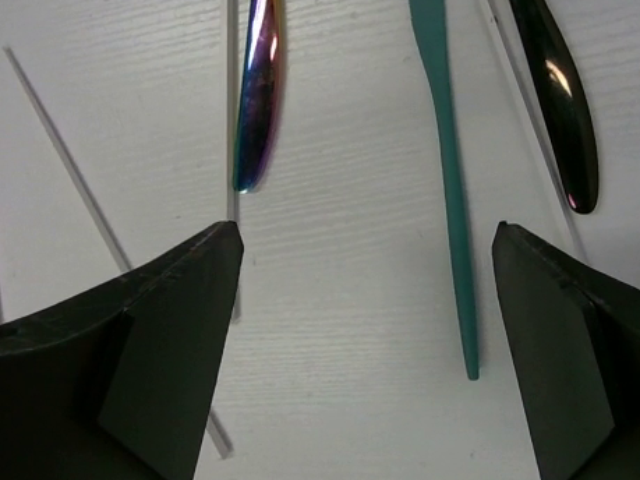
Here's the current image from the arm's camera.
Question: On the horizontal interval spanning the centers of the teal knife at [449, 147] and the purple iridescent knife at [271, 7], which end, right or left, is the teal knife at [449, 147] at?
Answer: Right

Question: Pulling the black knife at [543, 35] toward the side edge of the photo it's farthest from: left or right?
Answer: Left

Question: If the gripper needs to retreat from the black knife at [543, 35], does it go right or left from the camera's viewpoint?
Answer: Left

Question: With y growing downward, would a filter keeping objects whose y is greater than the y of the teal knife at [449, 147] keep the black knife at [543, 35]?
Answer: No

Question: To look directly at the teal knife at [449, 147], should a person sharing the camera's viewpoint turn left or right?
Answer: Right

